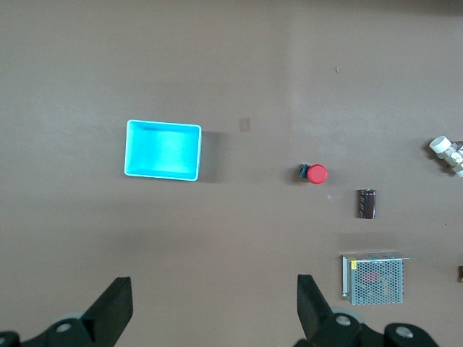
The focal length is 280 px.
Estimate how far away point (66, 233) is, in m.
0.621
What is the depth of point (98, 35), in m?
0.592
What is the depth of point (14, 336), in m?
0.098
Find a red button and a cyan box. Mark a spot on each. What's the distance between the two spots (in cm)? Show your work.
Red button: at (316, 174), depth ≈ 53.3 cm
Cyan box: at (163, 150), depth ≈ 60.9 cm
Gap in the image plane ≈ 31.5 cm
Depth gap = 60.9 - 53.3 = 7.6 cm
Total distance = √(gap in the image plane² + depth gap²) = √(31.5² + 7.6²) = 32.4 cm
